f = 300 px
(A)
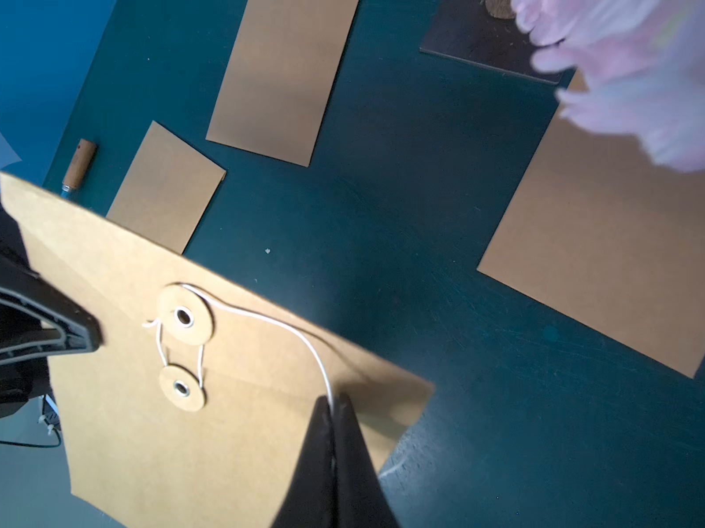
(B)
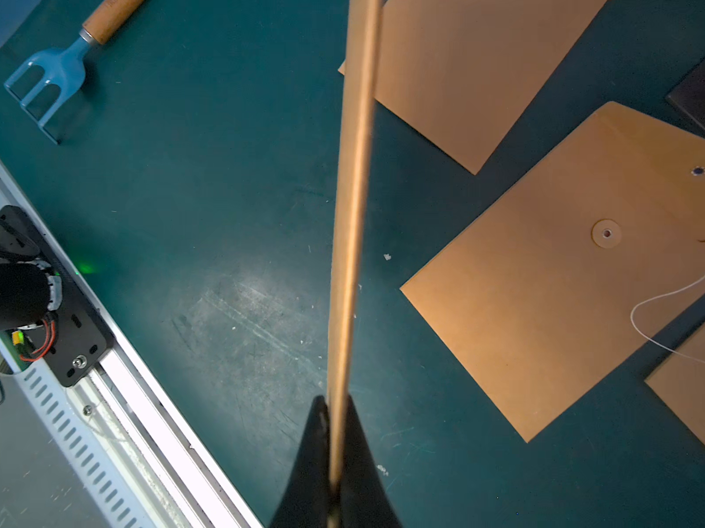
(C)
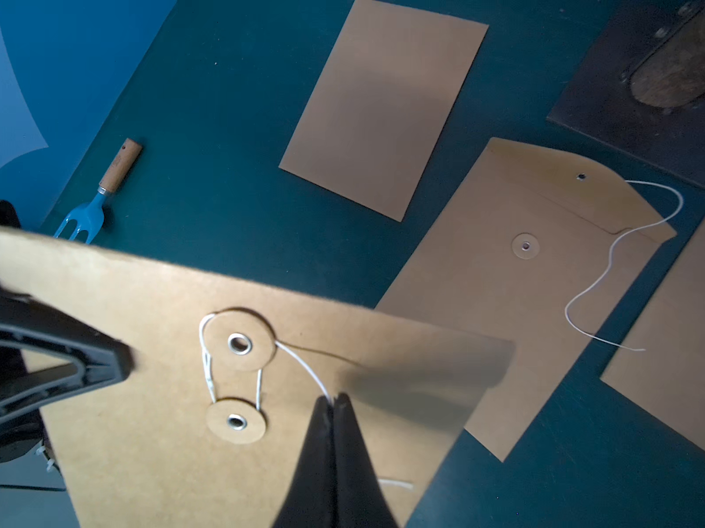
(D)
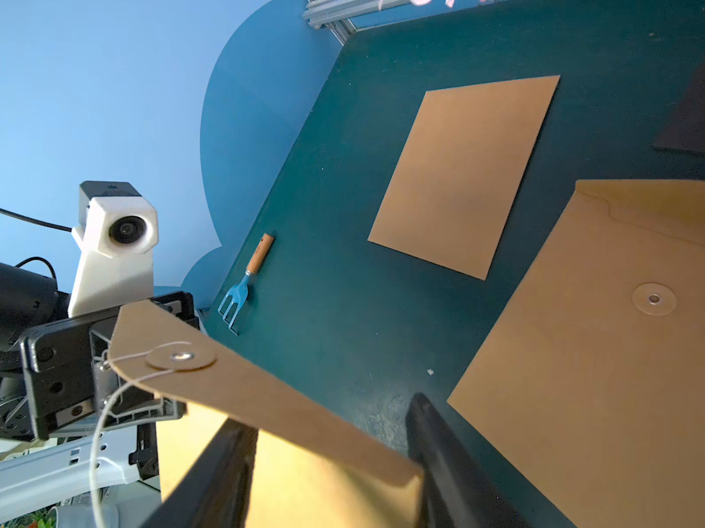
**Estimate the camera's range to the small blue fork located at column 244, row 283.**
Roughly 60.5 centimetres.

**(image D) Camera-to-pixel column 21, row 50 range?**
Roughly 38.7 centimetres.

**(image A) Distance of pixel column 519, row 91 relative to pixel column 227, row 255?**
Roughly 38.1 centimetres.

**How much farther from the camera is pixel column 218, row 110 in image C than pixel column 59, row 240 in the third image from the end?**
9.8 centimetres.

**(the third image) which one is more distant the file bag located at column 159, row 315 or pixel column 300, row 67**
Pixel column 300, row 67.

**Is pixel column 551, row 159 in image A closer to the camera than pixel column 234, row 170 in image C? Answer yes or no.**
Yes.

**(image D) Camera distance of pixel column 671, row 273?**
Roughly 25.6 centimetres.

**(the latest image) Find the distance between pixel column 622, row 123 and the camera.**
Roughly 30.3 centimetres.

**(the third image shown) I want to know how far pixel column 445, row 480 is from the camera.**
Roughly 30.8 centimetres.

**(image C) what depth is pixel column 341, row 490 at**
Roughly 6.8 centimetres.

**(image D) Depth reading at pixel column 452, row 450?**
Roughly 7.8 centimetres.

